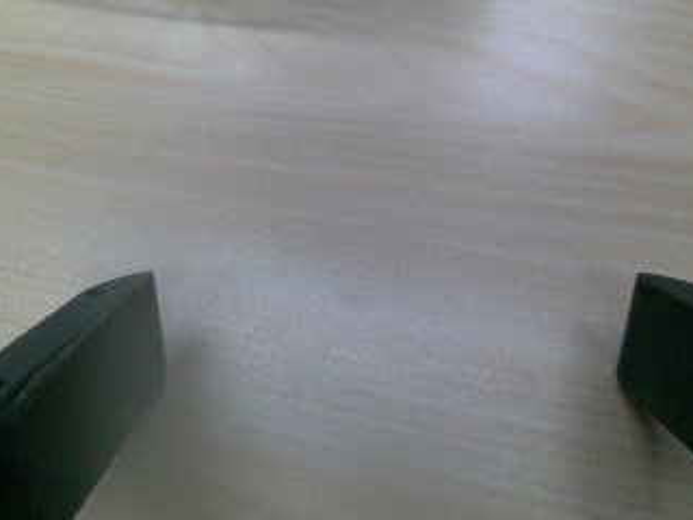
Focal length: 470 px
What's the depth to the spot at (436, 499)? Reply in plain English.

Measured from the camera, the spot at (436, 499) is 9.9 cm away.

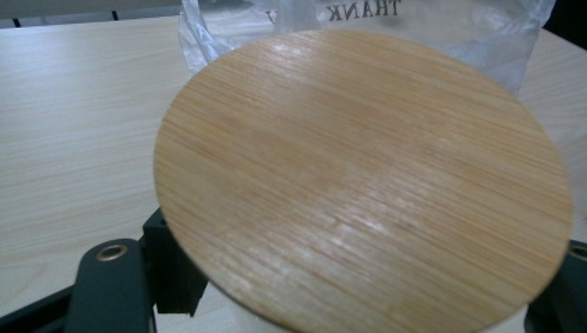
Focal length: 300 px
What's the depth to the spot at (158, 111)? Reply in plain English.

Measured from the camera, the spot at (158, 111) is 30.2 cm away.

